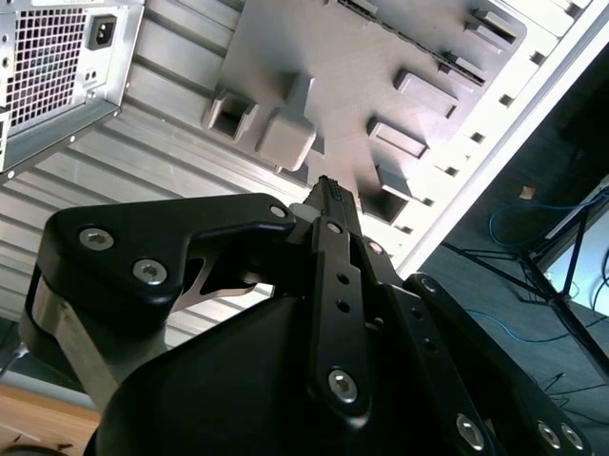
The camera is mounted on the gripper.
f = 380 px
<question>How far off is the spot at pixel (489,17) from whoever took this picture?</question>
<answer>28.0 cm</answer>
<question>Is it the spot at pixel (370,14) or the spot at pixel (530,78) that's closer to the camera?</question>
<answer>The spot at pixel (370,14)</answer>
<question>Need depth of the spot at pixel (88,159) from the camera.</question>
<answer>38.7 cm</answer>
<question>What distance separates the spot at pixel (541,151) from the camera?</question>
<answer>122.8 cm</answer>
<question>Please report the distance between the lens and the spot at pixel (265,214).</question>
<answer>11.2 cm</answer>
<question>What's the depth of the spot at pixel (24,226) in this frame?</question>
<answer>43.3 cm</answer>
